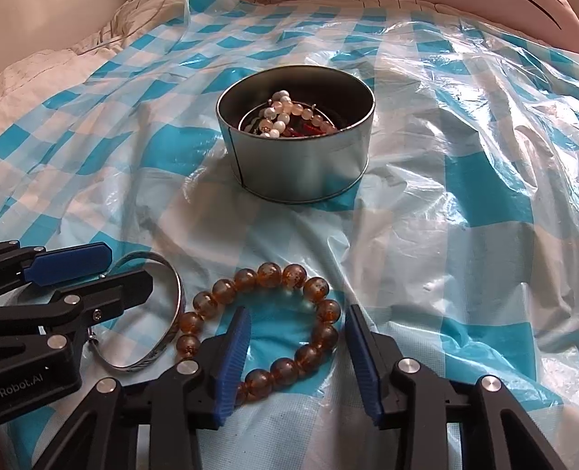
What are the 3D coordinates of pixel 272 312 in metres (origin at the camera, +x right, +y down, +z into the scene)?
(-0.008, 0.034, 0.121)

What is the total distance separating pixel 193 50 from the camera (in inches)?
14.79

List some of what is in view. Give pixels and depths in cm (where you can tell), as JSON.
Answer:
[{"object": "round metal tin", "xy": [297, 159], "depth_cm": 14.3}, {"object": "pearl strand", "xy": [283, 116]}, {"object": "amber bead bracelet", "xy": [269, 278]}]

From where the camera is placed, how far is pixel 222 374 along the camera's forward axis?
75 mm

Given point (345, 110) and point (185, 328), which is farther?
point (345, 110)

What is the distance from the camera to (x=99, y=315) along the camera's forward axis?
0.305ft

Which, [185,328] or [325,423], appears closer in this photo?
[325,423]

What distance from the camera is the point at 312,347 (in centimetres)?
10.5

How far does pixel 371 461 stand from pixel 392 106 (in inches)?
9.30

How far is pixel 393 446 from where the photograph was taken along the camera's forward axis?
0.070 meters

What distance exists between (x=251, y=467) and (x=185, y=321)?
0.071 m

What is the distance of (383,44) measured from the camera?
0.314m

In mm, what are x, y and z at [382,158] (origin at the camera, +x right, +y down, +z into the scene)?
(62, -52, 177)

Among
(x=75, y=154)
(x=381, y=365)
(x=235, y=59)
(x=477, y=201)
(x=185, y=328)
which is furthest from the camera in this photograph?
(x=235, y=59)

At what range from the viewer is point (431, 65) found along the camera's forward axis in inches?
10.02

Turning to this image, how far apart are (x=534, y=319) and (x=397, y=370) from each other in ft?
0.316

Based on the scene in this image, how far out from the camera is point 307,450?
0.076 metres

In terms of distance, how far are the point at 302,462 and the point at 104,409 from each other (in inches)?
2.62
